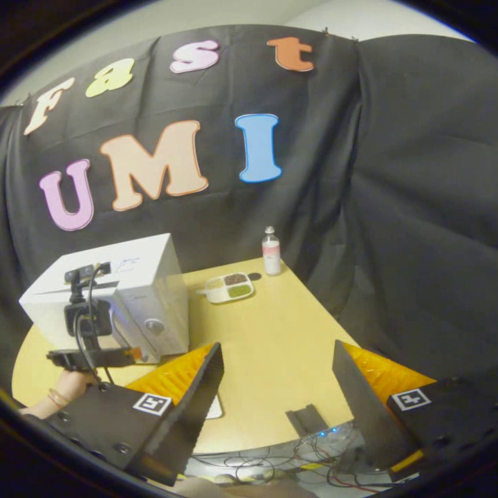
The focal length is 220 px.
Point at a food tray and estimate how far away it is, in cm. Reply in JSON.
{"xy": [230, 288], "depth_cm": 72.1}
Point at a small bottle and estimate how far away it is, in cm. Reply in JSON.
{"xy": [270, 243], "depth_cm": 72.8}
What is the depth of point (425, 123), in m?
0.425
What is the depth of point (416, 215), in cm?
58.3
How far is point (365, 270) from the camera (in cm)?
93.4
